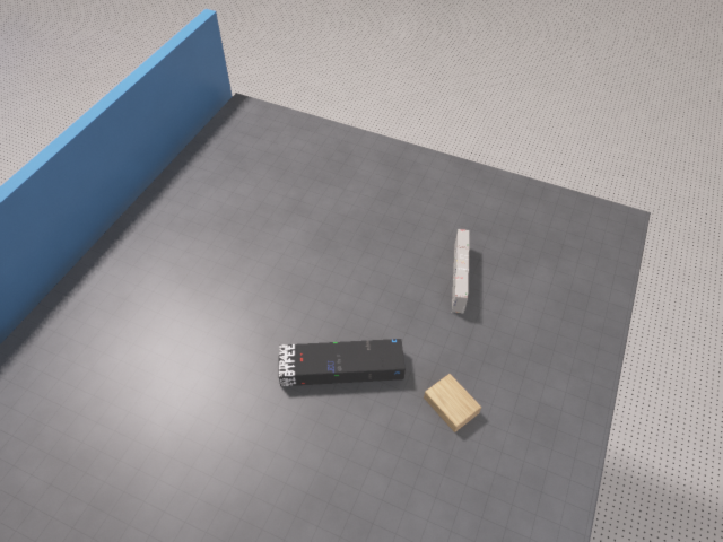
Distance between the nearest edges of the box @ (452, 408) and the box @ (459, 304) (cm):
10 cm
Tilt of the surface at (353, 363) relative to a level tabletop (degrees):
0 deg
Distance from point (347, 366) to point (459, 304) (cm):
17 cm
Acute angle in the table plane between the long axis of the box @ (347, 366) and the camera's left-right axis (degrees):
4 deg
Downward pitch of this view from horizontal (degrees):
52 deg
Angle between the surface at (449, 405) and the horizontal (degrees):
1 deg
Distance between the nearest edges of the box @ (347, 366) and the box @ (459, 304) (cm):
9 cm
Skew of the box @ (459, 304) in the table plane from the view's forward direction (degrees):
7 deg
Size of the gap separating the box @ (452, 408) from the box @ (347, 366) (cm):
3 cm
